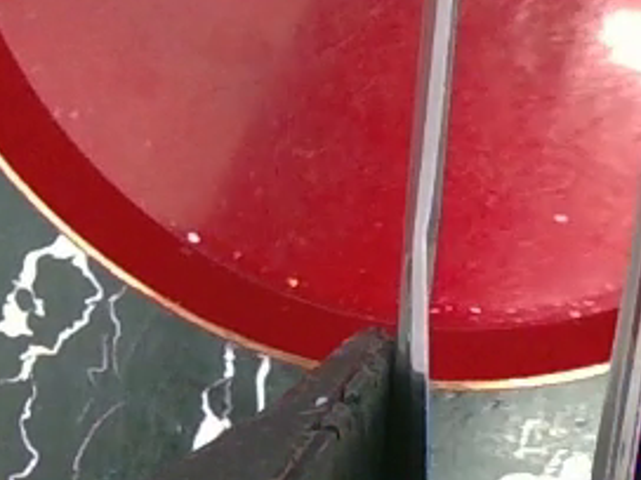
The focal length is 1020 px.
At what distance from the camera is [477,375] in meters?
0.269

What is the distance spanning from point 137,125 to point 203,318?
60mm

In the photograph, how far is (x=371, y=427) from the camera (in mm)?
121

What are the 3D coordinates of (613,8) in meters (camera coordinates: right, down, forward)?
(0.080, -0.064, 0.269)

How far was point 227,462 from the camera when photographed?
0.099m

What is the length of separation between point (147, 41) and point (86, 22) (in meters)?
0.017

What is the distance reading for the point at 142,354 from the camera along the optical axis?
0.315 meters

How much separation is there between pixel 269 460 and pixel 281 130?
20.0 cm

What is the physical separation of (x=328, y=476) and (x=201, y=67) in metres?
0.210

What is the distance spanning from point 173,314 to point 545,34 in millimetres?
125

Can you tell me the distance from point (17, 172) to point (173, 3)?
0.200 feet

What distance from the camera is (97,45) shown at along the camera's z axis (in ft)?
0.981

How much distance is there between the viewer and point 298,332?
28.5cm

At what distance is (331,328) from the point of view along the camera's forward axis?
289 mm

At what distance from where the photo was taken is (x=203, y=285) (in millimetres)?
291

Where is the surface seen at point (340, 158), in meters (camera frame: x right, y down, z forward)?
(0.007, -0.023, 0.290)

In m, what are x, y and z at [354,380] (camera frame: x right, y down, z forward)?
(0.005, 0.017, 0.124)

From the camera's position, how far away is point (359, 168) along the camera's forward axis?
29.0cm
